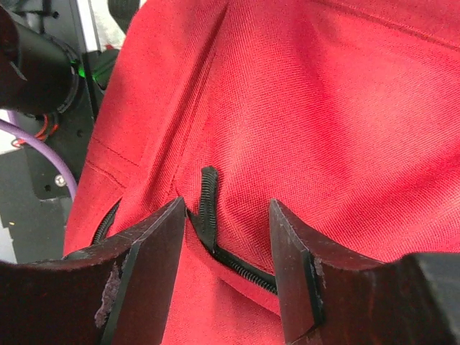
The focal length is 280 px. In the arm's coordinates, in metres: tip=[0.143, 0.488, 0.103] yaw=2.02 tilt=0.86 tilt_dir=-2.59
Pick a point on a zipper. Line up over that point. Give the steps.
Zipper: pixel (208, 194)
Going straight down, the gripper lands at: (225, 206)
Gap right in the picture ≈ -0.008 m
Gap up in the picture ≈ 0.006 m
Picture right, in the arm's axes = (cos(yaw), sin(yaw)) = (cos(2.02), sin(2.02)) = (-0.434, 0.901)
Picture up, in the arm's axes = (-sin(yaw), cos(yaw)) = (-0.901, -0.434)
Move = gap right × picture right + gap up × picture up = -0.008 × (-0.434, 0.901) + 0.006 × (-0.901, -0.434) = (-0.002, -0.010) m
Target = tip + move = (0.143, 0.488) + (-0.002, -0.010) = (0.141, 0.478) m
Length of the move = √((-0.002)² + (-0.010)²) = 0.010 m
Lined up to begin with (within 0.02 m)? 0.010 < 0.02, so yes
